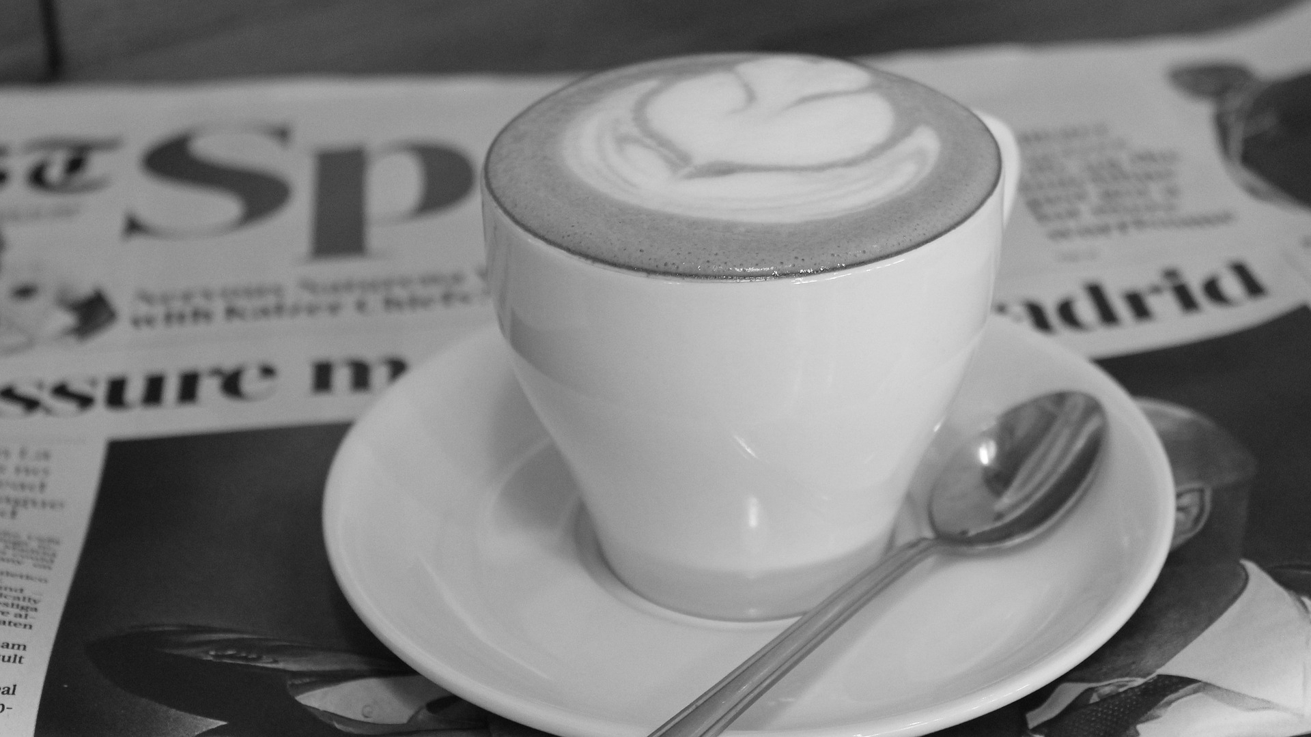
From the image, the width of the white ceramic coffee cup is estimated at 3 in.
